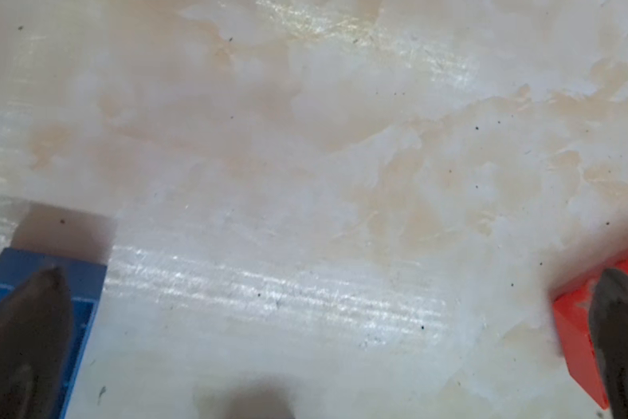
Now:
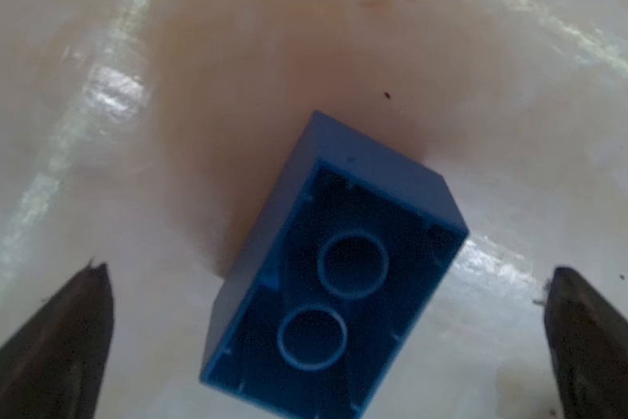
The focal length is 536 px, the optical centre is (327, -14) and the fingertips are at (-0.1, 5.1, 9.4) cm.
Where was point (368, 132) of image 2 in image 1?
[55, 252]
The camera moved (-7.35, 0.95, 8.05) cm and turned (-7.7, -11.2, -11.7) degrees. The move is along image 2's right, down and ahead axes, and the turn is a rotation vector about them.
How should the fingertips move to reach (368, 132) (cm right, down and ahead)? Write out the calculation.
Match in image 1: (55, 252)
Lens distortion: small
Corrected for the turn = (55, 252) rotated by (7.7, 11.2, 11.7) degrees = (151, 109)
Shift in x = 151 - 368 = -217 px
Pixels from centre = 151 - 327 = -176 px
Depth = (focal length * move right - pixels from centre * move ahead) / shift = (536 * (-7.35) - (-176) * 8.05) / (-217) = (-3939.6 - (-1416.8)) / (-217) = -2522.8 / (-217) = 11.6 cm
Right of the camera: about 0.9 cm
Down from the camera: about 2.9 cm
Offset = (right, down, depth) - fingertips = (0.9, 2.9, 11.6) - (-0.1, 5.1, 9.4) = (1.0, -2.2, 2.2) cm
Is that point where the fingertips would close? no
